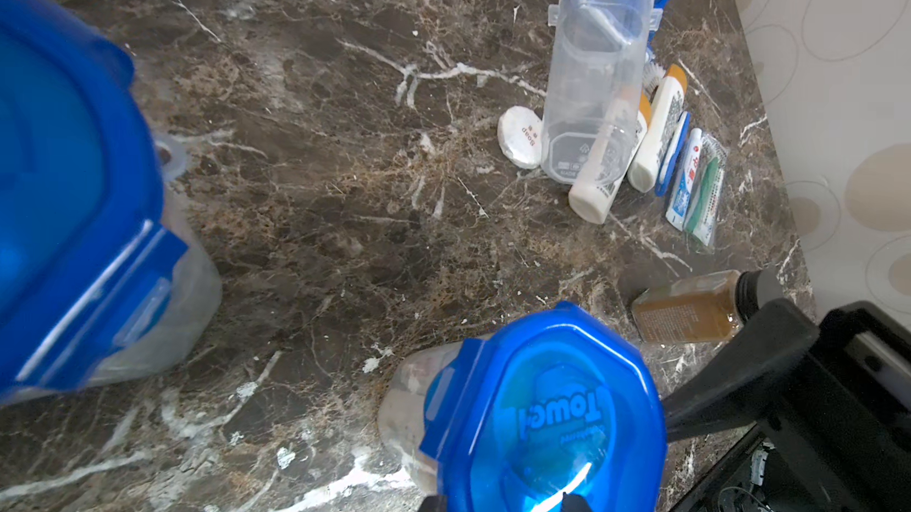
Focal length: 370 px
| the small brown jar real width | 5.1cm |
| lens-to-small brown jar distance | 29.8cm |
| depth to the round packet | 28.9cm |
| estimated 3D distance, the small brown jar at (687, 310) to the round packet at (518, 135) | 18.7cm |
